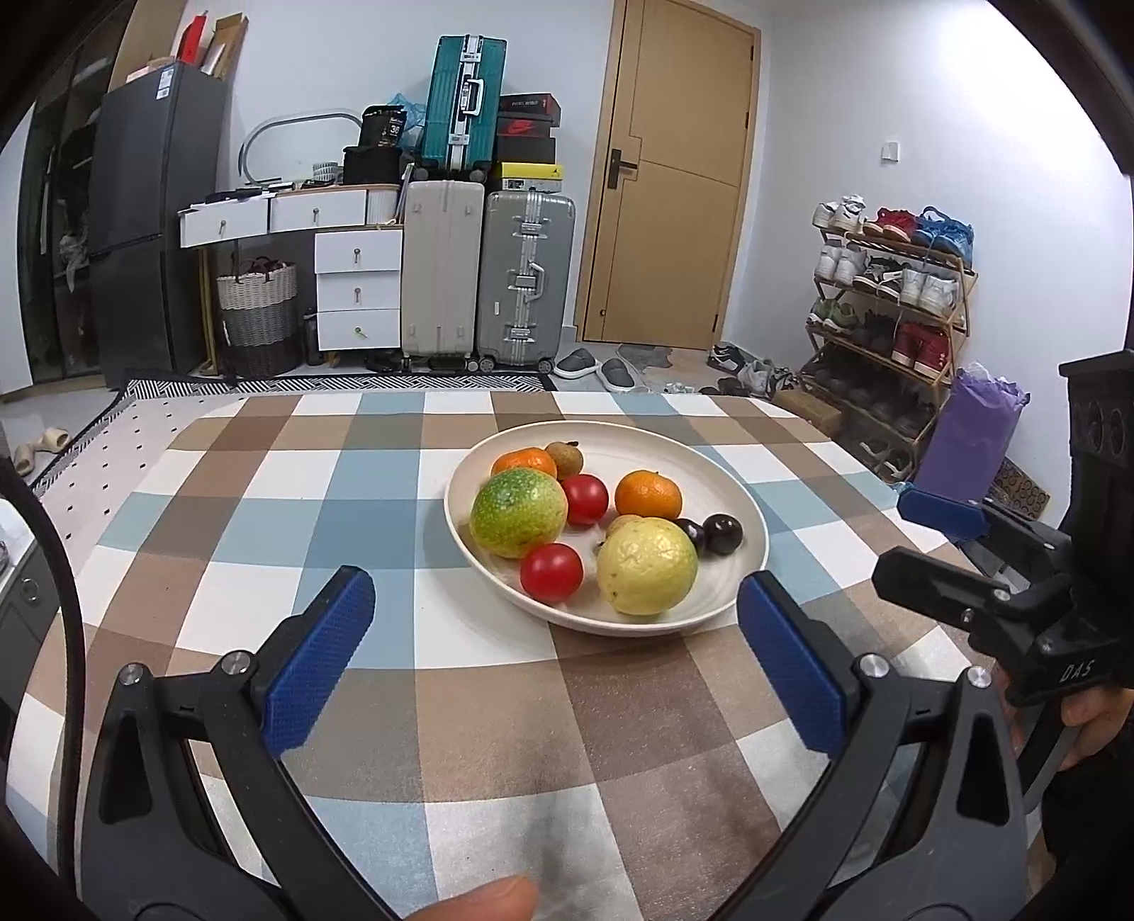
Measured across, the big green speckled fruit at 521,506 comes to 52 mm.
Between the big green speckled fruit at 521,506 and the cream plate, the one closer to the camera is the big green speckled fruit.
